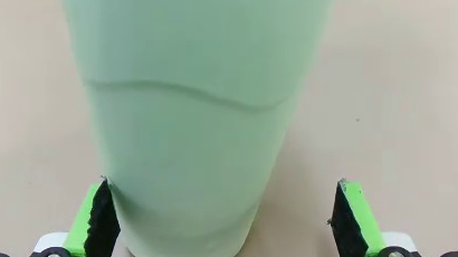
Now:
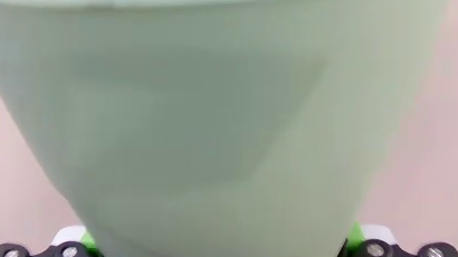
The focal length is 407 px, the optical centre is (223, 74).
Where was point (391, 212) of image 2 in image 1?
[345, 142]
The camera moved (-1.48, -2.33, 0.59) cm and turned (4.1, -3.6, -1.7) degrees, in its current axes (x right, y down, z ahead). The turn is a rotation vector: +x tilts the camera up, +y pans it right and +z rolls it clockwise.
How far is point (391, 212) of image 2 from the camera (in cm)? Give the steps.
Match in image 1: (345, 142)
Lens distortion: too large to triangulate
Estimated depth ≈ 22.6 cm
